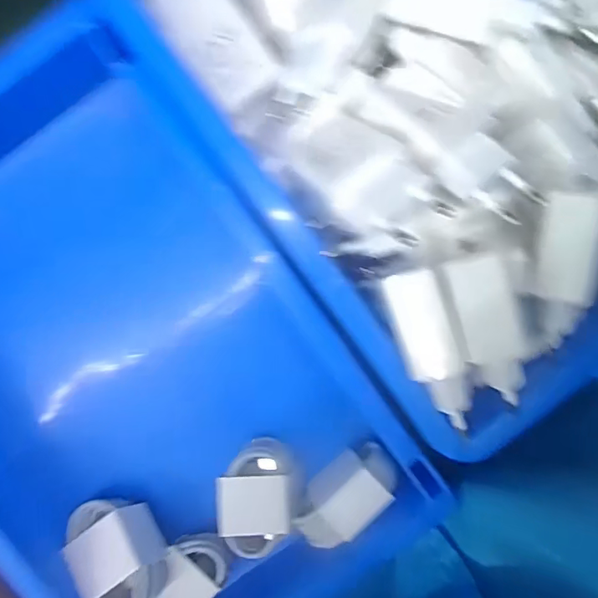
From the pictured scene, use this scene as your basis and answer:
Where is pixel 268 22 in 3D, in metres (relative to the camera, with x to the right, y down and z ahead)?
(-0.015, -0.127, 0.251)

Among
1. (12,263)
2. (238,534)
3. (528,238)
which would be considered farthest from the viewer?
(12,263)

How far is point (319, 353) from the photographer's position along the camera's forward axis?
0.38 metres

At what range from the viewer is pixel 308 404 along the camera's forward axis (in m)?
0.37

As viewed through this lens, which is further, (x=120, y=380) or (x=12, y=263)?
(x=120, y=380)

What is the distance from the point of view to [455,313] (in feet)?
0.70

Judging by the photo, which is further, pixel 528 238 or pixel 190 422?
pixel 190 422

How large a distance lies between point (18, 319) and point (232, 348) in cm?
14.2

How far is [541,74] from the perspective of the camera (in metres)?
0.25

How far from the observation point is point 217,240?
1.201ft

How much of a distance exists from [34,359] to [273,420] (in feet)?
0.54

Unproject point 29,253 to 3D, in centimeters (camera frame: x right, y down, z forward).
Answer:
(-16.9, -2.8, 32.6)

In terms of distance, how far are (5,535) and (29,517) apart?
1.5cm

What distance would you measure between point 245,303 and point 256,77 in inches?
6.76

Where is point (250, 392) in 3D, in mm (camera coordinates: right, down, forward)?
(-36, 69, 378)

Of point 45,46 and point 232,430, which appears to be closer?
point 45,46

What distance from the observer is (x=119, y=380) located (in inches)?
14.07

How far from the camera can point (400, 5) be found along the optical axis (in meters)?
0.23

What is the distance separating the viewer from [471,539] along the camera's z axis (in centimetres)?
26.1

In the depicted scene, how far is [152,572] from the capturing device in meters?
0.27

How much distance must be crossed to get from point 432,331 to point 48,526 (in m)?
0.23

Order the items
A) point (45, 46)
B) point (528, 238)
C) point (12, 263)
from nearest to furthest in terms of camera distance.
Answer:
1. point (528, 238)
2. point (45, 46)
3. point (12, 263)
